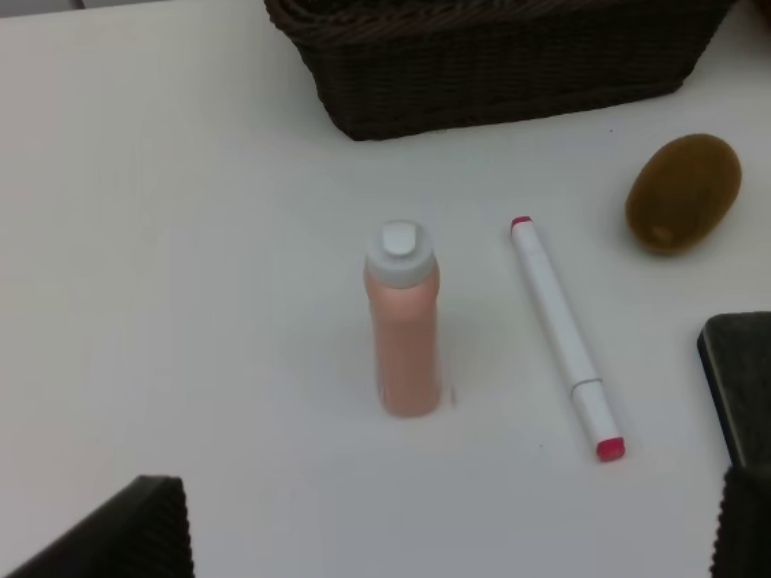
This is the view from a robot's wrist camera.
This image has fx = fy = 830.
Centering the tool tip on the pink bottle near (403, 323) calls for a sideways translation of 1.3 cm to the left.
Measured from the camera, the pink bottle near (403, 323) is 36.7 cm away.
